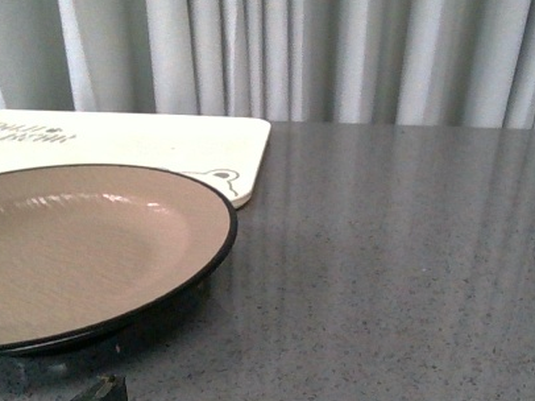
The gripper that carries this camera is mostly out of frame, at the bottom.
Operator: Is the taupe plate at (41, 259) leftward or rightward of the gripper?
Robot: left
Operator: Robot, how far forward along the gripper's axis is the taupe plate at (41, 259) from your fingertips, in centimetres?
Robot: 21.9
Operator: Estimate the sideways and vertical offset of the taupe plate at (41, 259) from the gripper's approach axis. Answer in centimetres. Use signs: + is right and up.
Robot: [-16.6, -9.1]
